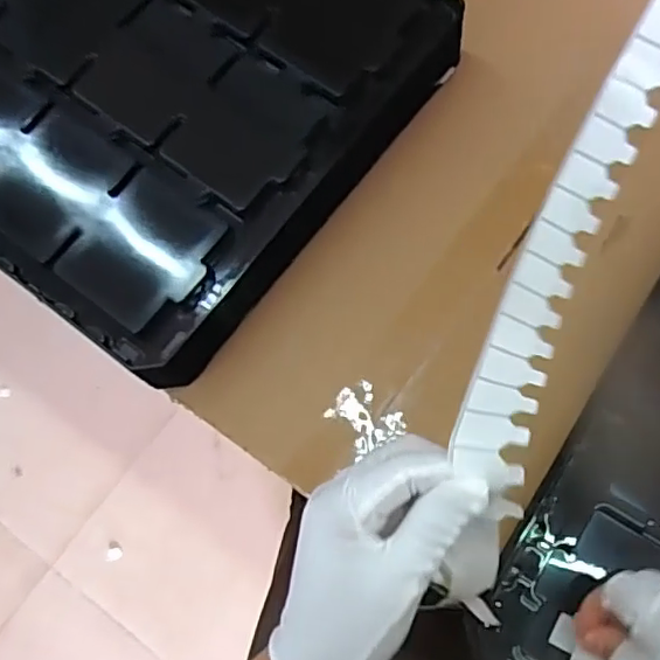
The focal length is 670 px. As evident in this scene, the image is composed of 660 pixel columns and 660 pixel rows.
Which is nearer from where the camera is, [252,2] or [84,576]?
[252,2]

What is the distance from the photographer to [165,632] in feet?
3.98

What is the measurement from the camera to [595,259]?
475mm

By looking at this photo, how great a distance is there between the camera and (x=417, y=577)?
0.27 metres

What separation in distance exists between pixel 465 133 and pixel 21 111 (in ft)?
1.03

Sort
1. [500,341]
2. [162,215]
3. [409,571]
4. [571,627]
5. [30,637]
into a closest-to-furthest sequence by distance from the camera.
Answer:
[409,571] → [500,341] → [571,627] → [162,215] → [30,637]

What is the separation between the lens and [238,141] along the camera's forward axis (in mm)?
482

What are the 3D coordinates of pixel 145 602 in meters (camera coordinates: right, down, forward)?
(-0.337, 0.506, 1.213)

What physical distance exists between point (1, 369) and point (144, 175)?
1302 mm

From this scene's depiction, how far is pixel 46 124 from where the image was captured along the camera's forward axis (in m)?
0.49

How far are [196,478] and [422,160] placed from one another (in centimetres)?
85.4

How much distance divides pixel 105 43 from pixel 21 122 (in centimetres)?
8.0

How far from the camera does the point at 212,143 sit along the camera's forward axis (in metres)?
0.48

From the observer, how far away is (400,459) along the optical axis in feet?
0.92

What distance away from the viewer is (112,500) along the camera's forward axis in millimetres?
1196

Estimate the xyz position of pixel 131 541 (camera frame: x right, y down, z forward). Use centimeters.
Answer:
(-35.5, 38.8, 120.6)

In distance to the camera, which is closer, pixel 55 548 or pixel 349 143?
pixel 349 143

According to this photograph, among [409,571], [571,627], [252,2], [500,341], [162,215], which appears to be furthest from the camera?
[252,2]

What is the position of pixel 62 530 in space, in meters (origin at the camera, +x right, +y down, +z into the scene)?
(-0.505, 0.389, 1.282)

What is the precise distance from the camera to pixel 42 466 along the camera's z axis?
4.230 ft

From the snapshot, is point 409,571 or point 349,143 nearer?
point 409,571

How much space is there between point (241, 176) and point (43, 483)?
1024 mm

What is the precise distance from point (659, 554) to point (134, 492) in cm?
100.8
